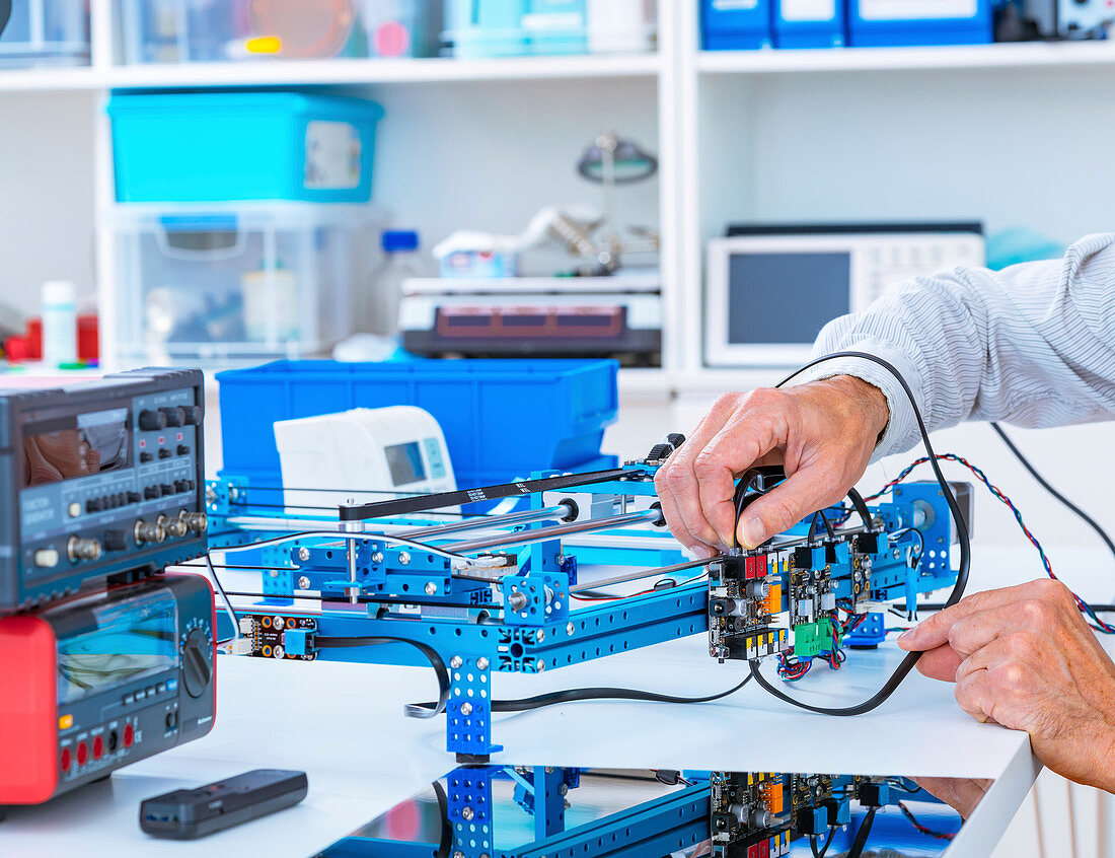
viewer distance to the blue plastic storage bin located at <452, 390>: 226 cm
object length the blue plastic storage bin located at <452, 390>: 41 cm
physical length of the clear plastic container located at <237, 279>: 41 cm
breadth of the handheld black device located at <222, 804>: 3 cm
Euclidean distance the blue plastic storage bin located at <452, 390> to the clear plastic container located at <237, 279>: 131 cm
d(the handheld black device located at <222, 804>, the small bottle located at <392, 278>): 237 cm
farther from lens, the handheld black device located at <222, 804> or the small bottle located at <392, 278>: the small bottle
